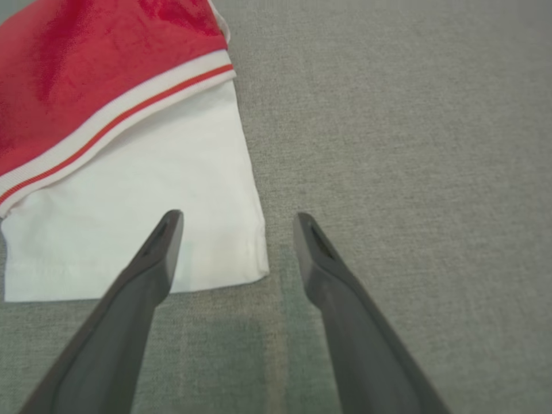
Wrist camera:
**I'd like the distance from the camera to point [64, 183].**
Somewhere near 13.4 centimetres.

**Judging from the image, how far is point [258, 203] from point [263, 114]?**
My estimate is 5.9 centimetres.

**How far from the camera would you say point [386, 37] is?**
20.6 centimetres, roughly.

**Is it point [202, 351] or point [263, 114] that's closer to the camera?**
Closer: point [202, 351]

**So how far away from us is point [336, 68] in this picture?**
18.7 centimetres.

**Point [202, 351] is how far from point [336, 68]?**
Close to 18.1 centimetres.

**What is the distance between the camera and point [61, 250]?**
11.9 centimetres or so.

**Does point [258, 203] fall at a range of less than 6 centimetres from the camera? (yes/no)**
No.

